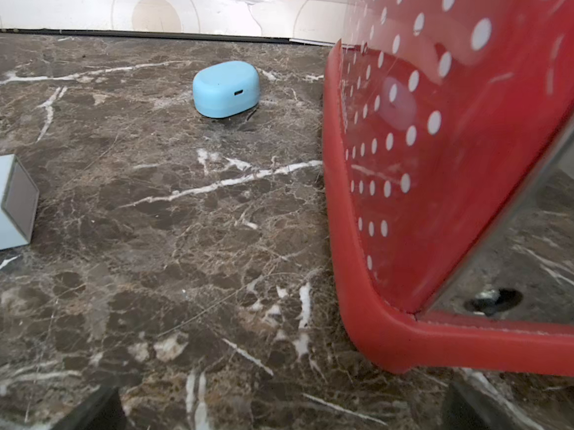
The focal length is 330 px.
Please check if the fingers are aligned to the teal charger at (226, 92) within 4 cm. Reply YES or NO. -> NO
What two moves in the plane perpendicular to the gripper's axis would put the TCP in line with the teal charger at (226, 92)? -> left by 4.8 cm, up by 4.9 cm
